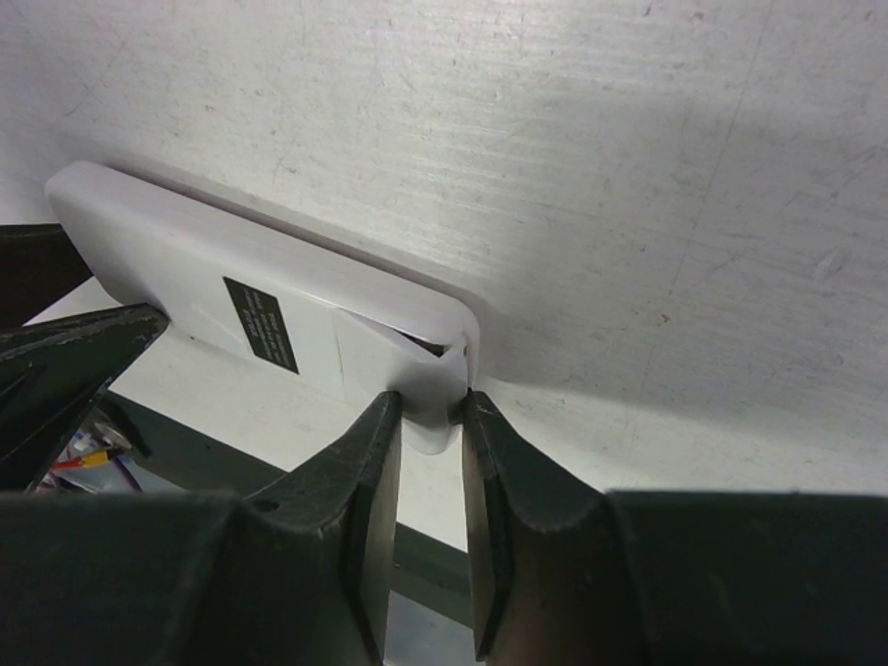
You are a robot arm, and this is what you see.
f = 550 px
Prompt: Should the TCP slide left or right to align with the small dark label?
[A] right [B] left
Response: [B] left

Prompt: Along the gripper's forward direction, how far do the fingertips have left to the small dark label, in inches?
Response: 0.7 inches

